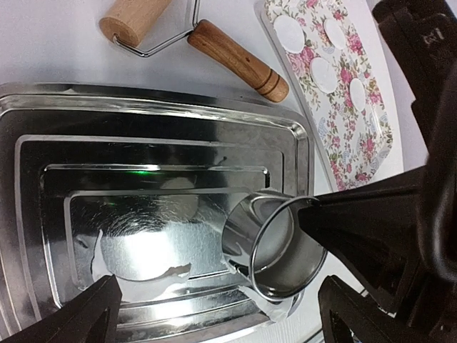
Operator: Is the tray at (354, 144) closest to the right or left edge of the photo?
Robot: right
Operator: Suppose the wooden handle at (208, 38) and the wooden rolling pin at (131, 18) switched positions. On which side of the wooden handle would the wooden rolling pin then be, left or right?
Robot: right
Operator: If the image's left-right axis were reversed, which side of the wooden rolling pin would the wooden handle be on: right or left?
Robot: left
